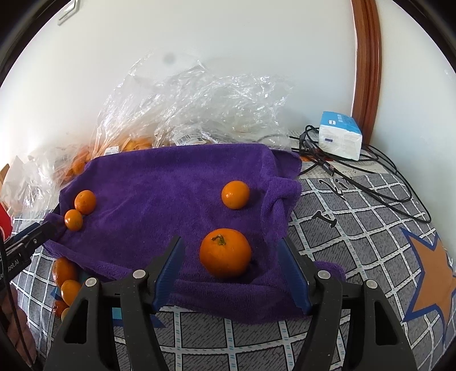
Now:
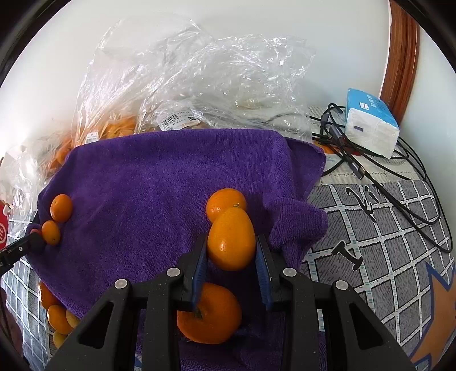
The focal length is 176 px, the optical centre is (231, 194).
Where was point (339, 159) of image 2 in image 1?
[314, 163]
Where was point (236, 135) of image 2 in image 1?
[236, 148]
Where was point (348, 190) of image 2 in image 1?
[320, 181]
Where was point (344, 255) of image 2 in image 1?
[321, 219]
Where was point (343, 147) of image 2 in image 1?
[316, 154]
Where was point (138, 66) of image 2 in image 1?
[155, 95]
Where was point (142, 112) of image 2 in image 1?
[159, 132]
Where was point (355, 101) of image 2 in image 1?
[325, 119]
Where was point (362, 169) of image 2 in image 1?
[331, 167]
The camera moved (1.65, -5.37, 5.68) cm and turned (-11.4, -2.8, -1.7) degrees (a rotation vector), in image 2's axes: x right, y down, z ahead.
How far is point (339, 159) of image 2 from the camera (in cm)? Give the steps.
In image 1: (314, 163)
Lens distortion: too large to triangulate
Depth ≈ 19.2 cm
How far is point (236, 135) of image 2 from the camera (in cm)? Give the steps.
In image 1: (236, 148)
Lens distortion: small
With the camera's turn undone = (236, 148) rotated by (11.4, 2.8, 1.7) degrees = (247, 108)
Disparity in y = 108 - 135 = -27 px
Pixels from centre = 108 - 194 = -86 px
Depth = (focal length × move down - pixels from centre × move ahead) / disparity = (176 × (-5.37) - (-86) × 5.68) / (-27) = (-945.12 - (-488.48)) / (-27) = -456.64 / (-27) = 16.9 cm
